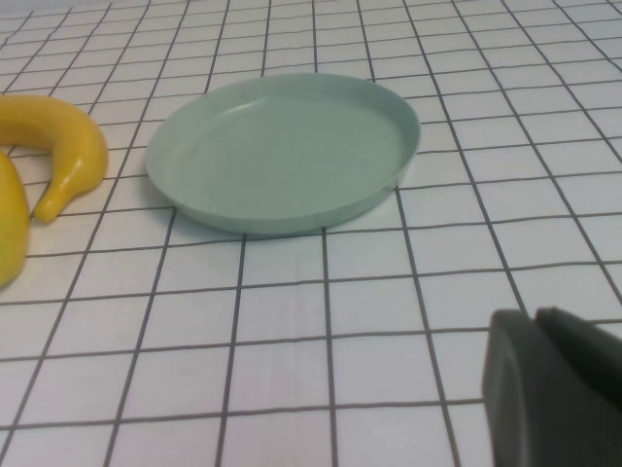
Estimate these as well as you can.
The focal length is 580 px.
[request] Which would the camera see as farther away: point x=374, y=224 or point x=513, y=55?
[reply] point x=513, y=55
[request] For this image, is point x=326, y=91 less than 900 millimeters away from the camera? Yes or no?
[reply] yes
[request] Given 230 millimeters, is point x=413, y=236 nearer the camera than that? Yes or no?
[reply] no
